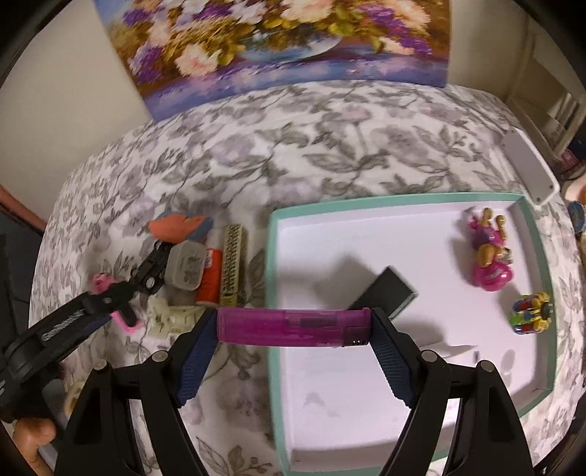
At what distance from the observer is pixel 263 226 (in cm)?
22.0

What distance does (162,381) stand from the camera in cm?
5.7

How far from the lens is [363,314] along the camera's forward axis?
0.110m

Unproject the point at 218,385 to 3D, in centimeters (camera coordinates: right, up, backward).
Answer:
(-6.8, -12.3, -17.4)

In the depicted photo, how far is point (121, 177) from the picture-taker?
0.318 m

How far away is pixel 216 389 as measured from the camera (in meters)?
0.173

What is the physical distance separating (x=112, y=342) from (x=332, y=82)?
512 mm

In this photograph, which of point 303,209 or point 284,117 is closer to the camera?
point 303,209

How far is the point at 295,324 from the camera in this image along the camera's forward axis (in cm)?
11.0

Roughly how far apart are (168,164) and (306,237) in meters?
0.252

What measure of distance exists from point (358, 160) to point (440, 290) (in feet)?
0.523

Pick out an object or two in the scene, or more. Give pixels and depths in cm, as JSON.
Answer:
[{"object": "glossy translucent purple plastic lighter", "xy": [293, 327], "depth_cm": 11.0}, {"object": "tray", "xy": [366, 385], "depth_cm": 15.2}]

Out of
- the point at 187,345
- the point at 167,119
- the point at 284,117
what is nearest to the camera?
the point at 187,345

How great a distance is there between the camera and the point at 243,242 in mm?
206

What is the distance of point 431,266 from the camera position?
0.572 feet

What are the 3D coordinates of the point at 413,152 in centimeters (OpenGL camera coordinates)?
(14.5, 11.8, -22.0)

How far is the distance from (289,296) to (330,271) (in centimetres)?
4.1

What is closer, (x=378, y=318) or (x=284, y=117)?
(x=378, y=318)
